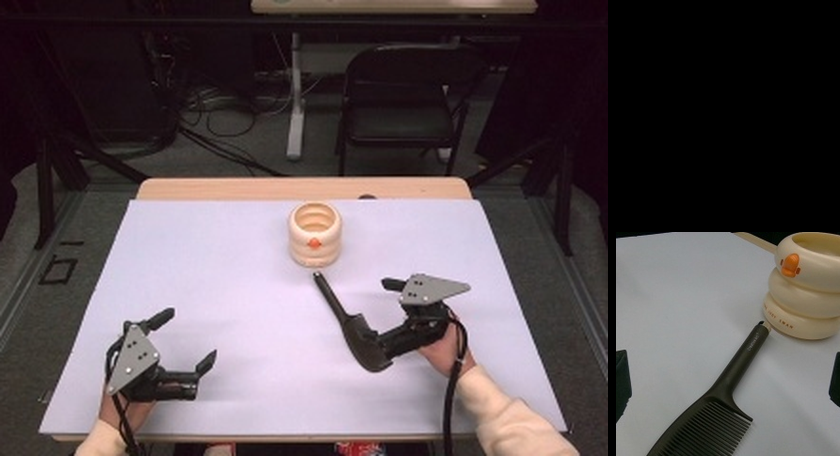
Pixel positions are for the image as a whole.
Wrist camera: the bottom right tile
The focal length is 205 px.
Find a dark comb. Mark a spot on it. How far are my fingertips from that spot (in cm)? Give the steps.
Where the fingertips would meet: pixel (727, 356), depth ≈ 11.2 cm
Dark comb: pixel (719, 405), depth ≈ 17.1 cm
Ahead = object depth − fingertip depth = 17.1 − 11.2 = 5.9 cm
Right of the fingertips ≈ -0.2 cm
Down from the fingertips ≈ 4.5 cm
Total distance = √(ahead² + right² + down²) = √(5.9² + (-0.2)² + 4.5²) = 7.4 cm
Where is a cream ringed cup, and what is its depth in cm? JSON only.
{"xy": [817, 288], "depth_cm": 20.1}
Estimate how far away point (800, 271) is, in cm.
19.6
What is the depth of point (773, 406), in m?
0.185
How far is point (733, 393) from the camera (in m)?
0.192
